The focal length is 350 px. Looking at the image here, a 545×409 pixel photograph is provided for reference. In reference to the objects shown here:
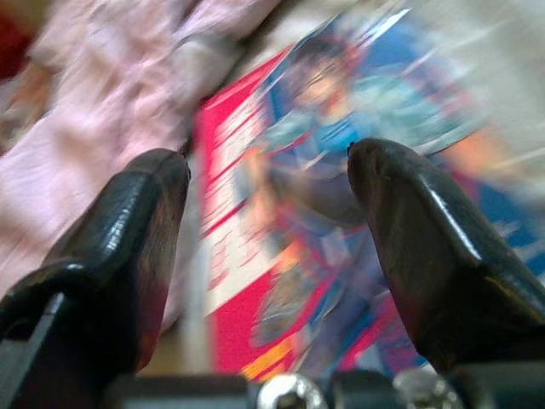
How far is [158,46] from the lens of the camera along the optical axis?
0.259 m

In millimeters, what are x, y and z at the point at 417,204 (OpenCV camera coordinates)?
(28, 1, 64)

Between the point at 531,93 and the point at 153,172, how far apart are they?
0.152 meters

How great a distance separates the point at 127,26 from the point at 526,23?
0.271 metres

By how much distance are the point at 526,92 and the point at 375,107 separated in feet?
0.198

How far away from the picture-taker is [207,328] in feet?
0.555

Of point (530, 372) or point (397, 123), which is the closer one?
point (530, 372)

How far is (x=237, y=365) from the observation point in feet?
0.488

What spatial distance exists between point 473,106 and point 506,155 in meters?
0.027

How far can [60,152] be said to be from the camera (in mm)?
273

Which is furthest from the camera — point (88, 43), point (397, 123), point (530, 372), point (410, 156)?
point (88, 43)

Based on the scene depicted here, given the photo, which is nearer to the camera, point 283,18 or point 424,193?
point 424,193

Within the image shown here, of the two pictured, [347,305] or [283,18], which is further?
[283,18]

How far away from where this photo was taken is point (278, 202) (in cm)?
17.4

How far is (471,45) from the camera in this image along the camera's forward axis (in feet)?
0.523

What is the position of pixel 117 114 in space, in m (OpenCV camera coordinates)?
(-0.110, -0.062, 0.247)

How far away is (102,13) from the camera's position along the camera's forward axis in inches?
11.43

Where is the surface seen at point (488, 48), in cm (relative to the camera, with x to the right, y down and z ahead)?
(10.1, -7.0, 15.6)

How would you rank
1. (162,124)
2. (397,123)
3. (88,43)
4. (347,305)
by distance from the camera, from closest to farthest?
(347,305) < (397,123) < (162,124) < (88,43)

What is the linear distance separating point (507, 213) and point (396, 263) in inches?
2.81

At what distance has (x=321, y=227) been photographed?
153mm

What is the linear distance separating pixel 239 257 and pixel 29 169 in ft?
0.704

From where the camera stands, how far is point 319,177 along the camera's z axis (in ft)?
0.541
